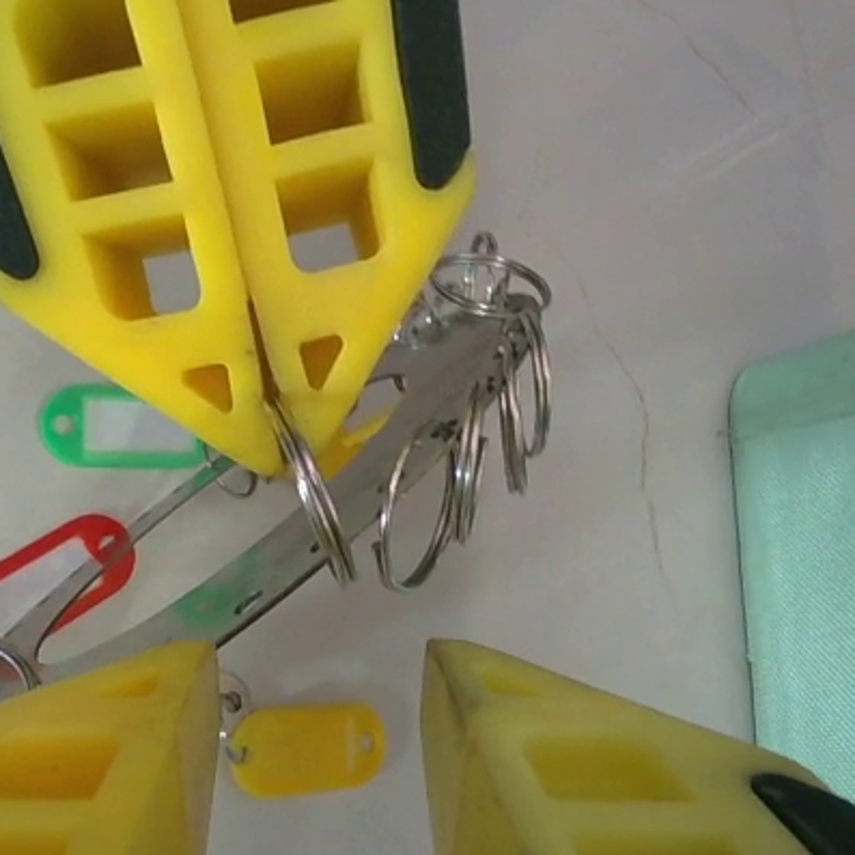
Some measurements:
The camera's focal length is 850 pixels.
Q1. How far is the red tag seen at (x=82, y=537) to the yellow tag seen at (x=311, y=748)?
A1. about 84 mm

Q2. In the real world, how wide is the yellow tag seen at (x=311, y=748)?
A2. about 22 mm

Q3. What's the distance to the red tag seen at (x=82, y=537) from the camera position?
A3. about 219 mm

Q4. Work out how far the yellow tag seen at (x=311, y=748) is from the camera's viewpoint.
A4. about 229 mm

